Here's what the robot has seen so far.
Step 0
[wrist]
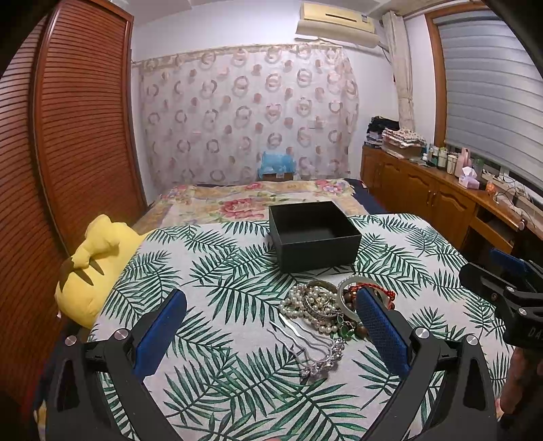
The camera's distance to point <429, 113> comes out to 134cm.
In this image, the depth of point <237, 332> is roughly 23cm.
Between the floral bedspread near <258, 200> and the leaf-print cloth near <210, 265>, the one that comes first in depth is the leaf-print cloth.
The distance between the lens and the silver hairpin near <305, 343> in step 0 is 21cm.
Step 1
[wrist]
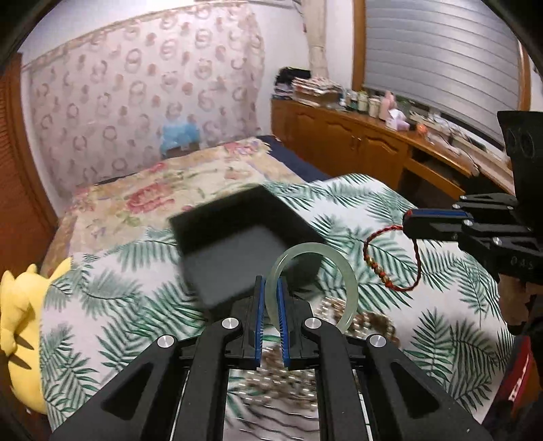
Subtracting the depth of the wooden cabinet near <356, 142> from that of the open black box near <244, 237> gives -100cm.
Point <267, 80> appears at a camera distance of 176cm.
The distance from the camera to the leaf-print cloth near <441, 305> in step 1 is 19cm.
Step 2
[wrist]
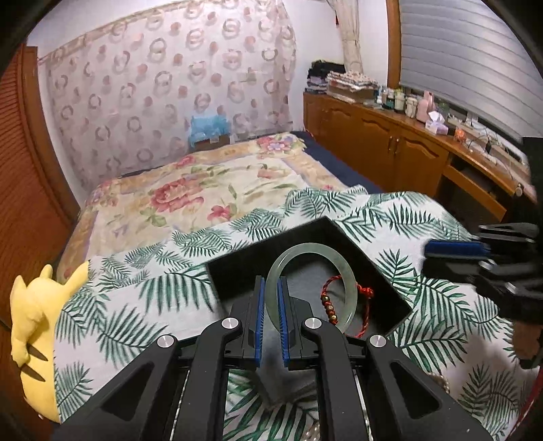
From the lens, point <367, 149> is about 136cm away.
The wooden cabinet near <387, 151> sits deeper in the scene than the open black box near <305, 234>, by 99cm.
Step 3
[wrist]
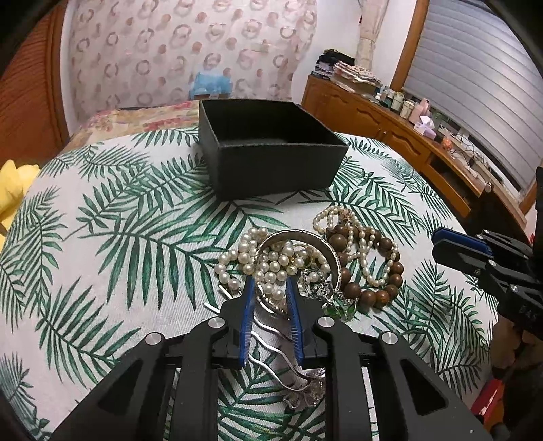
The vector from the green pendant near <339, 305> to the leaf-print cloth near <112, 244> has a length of 18cm.
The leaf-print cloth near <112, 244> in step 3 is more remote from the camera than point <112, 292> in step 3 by 2cm.
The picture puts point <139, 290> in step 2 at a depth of 21cm.
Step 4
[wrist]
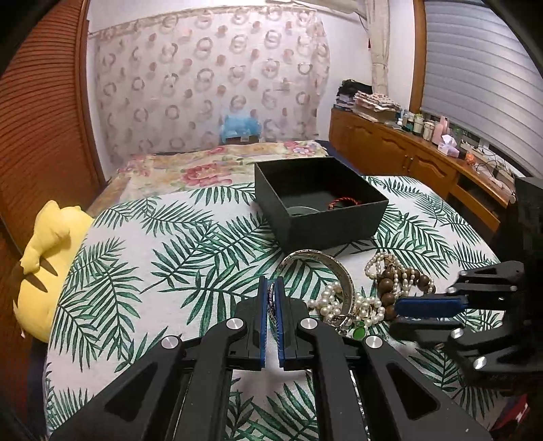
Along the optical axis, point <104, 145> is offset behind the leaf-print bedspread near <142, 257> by 128cm.
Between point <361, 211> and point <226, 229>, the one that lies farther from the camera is point <226, 229>.
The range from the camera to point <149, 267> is 20cm.
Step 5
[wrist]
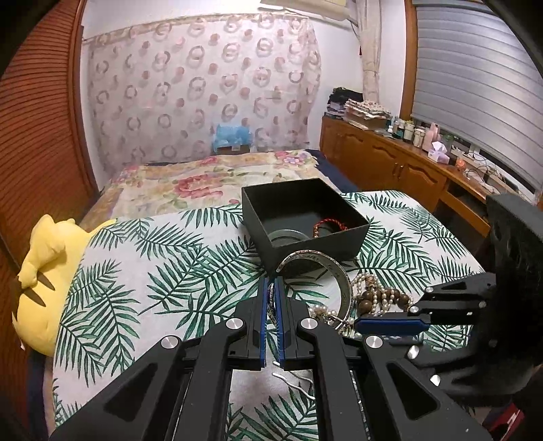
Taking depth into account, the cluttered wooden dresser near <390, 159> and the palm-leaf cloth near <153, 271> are 161cm apart.
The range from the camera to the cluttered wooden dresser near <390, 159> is 131cm.
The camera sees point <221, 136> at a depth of 183cm.
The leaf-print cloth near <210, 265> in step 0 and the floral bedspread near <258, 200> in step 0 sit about 99cm from each other.
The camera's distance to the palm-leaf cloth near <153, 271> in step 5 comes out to 23cm.
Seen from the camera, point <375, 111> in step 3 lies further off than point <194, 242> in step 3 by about 105cm.
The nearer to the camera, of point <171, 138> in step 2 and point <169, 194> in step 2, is point <169, 194> in step 2.
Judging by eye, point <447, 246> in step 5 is 29cm from the camera.
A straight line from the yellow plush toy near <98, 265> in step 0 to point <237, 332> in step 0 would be 54cm long.
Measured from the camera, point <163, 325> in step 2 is 18cm away.
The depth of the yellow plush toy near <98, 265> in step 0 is 47cm.
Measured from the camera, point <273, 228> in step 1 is 28cm away.
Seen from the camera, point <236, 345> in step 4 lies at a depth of 7cm.
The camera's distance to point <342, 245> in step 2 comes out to 19cm.
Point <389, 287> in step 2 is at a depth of 15cm.
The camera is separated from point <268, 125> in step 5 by 192cm.
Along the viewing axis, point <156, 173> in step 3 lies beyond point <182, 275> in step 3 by 6cm.
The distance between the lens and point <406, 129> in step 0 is 157cm.
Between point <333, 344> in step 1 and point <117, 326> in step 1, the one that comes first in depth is point <333, 344> in step 1.
